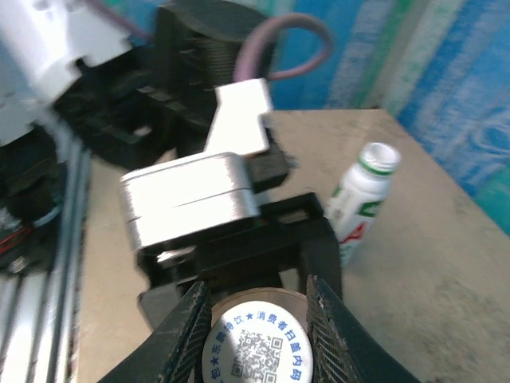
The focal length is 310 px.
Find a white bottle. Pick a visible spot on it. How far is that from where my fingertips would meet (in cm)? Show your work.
Where the fingertips would meet: at (259, 296), depth ≈ 9.6 cm
White bottle: at (362, 191), depth ≈ 34.9 cm
Forward = object depth - fingertip depth = 34.9 - 9.6 = 25.3 cm
Right of the fingertips ≈ 11.8 cm
Down from the fingertips ≈ -3.1 cm
Total distance = sqrt(forward^2 + right^2 + down^2) = sqrt(25.3^2 + 11.8^2 + (-3.1)^2) = 28.1 cm
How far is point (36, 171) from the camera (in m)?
0.357
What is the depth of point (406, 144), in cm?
73.3
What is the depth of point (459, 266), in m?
0.501
